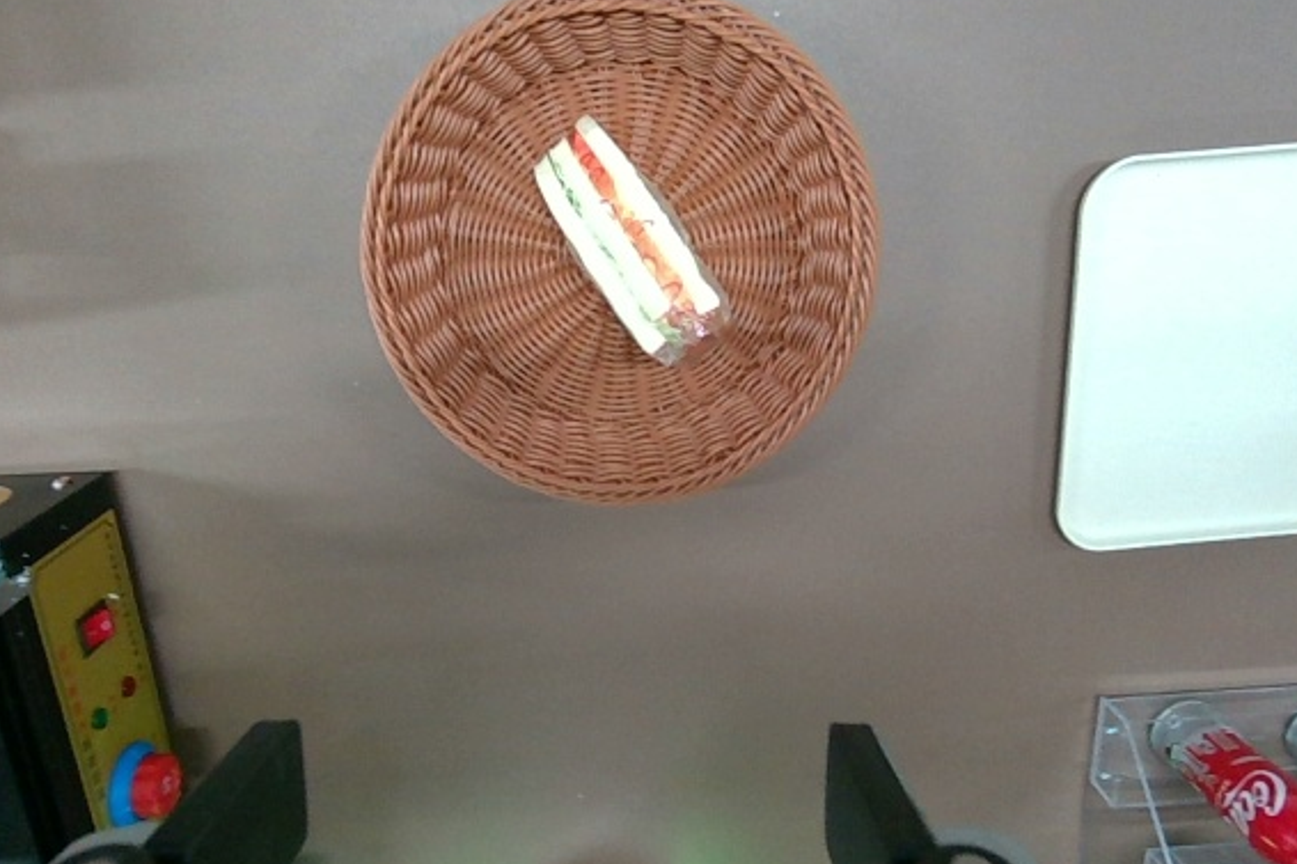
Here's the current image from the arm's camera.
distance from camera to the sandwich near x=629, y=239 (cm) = 46.0
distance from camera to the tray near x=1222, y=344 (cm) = 58.6
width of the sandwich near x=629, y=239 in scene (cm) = 5.4
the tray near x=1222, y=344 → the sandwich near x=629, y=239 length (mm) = 414
